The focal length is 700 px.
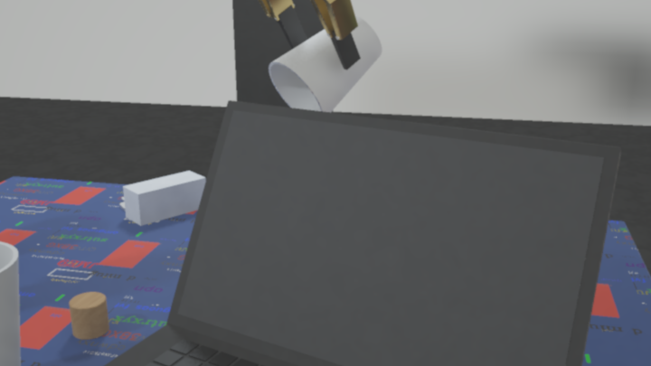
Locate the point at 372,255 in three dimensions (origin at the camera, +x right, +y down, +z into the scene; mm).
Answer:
(35, 54, 520)

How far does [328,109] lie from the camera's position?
2.581 feet

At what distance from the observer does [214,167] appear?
604mm

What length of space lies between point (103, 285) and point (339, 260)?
275 mm

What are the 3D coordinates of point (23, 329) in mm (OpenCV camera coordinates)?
(-261, 126, 602)

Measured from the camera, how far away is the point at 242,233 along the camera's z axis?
22.63 inches

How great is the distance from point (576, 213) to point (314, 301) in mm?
201

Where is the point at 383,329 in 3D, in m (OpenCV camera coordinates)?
(0.042, 0.105, 0.504)

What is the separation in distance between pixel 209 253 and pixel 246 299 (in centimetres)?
5.5

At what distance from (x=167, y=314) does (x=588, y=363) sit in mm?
356

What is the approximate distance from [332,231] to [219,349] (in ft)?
0.422

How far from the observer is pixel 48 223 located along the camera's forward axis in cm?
83.4

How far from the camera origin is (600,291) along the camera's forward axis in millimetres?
663

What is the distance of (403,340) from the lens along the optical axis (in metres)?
0.496

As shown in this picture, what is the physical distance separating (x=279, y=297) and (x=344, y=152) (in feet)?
0.411

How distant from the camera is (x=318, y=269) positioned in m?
0.537

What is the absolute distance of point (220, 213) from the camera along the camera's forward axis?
58.9 centimetres

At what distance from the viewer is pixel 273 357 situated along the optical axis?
0.537m
